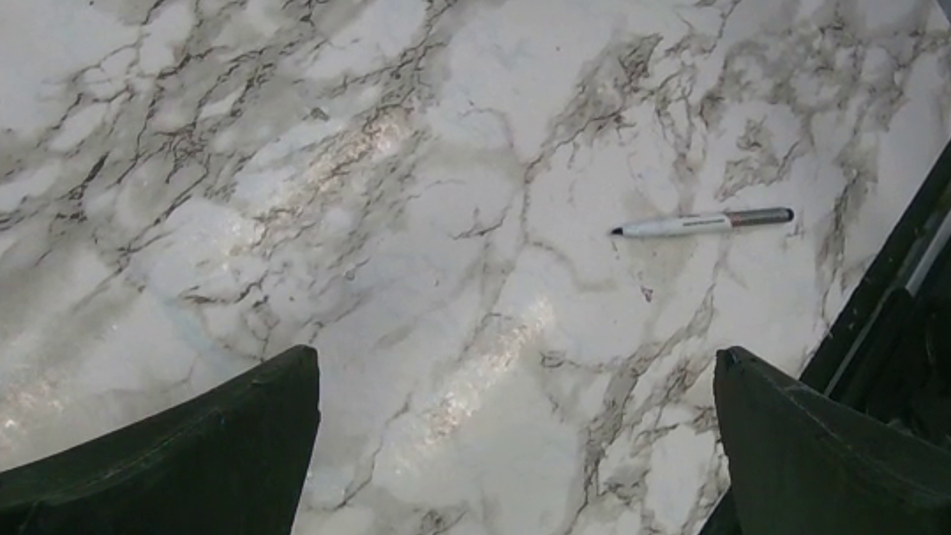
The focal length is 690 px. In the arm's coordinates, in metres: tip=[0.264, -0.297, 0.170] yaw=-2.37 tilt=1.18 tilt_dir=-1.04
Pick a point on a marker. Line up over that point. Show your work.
Marker: at (715, 223)
Going straight down, the gripper lands at: (342, 402)
Gap right in the picture ≈ 0.197 m
Gap up in the picture ≈ 0.105 m
Picture right, in the arm's axes = (cos(yaw), sin(yaw)) = (cos(-2.37), sin(-2.37)) = (-0.717, -0.697)
Picture up, in the arm's axes = (-sin(yaw), cos(yaw)) = (0.697, -0.717)
Move = gap right × picture right + gap up × picture up = 0.197 × (-0.717, -0.697) + 0.105 × (0.697, -0.717) = (-0.068, -0.213) m
New position = tip + move = (0.264, -0.297) + (-0.068, -0.213) = (0.196, -0.510) m
Length of the move = √((-0.068)² + (-0.213)²) = 0.224 m
Lined up before the move (within 0.02 m)? 0.224 ≥ 0.02, so no
